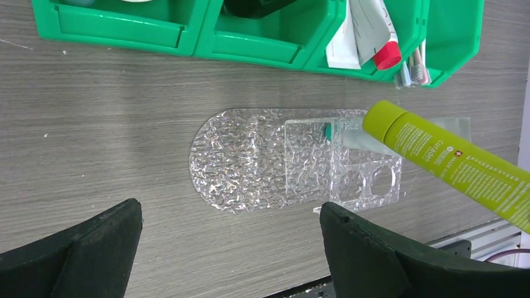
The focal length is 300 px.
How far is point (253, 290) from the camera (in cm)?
37.2
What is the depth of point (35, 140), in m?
0.255
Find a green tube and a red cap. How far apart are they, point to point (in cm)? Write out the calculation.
Green tube: pixel (485, 177), depth: about 18.3 cm
Red cap: pixel (387, 57), depth: about 32.2 cm
Difference across the image: about 12.6 cm
Depth difference = 32.2 - 18.3 = 13.9 cm
Straight-line distance = sqrt(difference across the image^2 + depth difference^2) = sqrt(12.6^2 + 13.9^2) = 18.8 cm
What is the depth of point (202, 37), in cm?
25.8
